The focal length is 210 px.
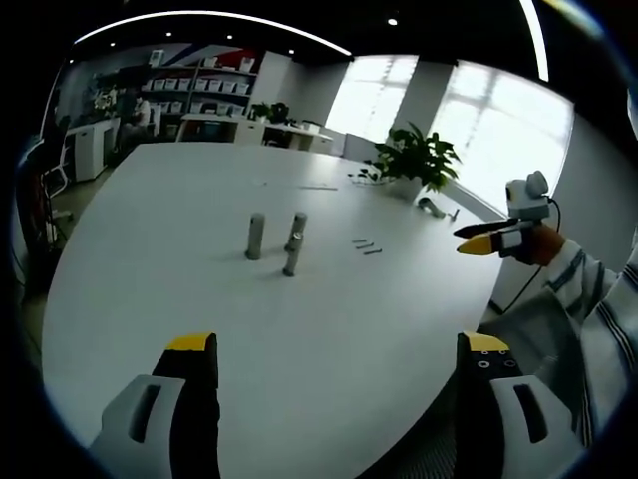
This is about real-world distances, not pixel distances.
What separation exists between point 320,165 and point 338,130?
3384 mm

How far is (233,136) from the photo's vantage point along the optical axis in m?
2.447

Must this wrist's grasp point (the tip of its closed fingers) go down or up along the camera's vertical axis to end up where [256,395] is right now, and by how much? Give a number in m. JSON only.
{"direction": "down", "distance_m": 0.072}

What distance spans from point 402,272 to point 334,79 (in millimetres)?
4989

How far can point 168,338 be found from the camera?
0.143m

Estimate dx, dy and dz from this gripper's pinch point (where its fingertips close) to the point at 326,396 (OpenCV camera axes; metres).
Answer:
(-0.010, 0.083, 0.044)

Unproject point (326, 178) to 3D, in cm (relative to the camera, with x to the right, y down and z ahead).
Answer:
(-2.7, -25.4, 78.4)

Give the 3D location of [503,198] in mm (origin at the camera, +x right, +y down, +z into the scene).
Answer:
(1911, -519, 1762)

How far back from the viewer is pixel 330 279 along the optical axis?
305mm

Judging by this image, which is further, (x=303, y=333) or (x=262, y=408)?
(x=303, y=333)

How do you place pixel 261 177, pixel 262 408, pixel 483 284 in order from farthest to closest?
pixel 261 177, pixel 483 284, pixel 262 408

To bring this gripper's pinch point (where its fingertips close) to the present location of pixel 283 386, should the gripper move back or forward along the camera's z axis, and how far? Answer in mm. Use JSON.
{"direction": "forward", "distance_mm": 40}

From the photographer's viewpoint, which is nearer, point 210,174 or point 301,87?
point 210,174

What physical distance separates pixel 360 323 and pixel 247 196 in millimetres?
365

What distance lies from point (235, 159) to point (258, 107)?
2.772 m

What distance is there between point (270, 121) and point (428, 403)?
3.907 meters

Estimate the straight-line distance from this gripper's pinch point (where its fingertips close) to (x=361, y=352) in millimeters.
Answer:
120

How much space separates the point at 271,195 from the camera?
1.602 feet

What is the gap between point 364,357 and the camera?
8.27 inches

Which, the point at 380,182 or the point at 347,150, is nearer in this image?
the point at 380,182

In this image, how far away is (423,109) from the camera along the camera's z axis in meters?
2.281

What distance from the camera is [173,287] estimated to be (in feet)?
0.628

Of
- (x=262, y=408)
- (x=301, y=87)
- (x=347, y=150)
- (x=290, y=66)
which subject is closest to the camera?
(x=262, y=408)

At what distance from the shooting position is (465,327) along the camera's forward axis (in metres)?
0.297

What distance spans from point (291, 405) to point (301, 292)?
0.476 ft

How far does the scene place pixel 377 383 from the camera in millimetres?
184

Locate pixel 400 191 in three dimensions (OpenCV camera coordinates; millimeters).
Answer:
(312, -248, 932)
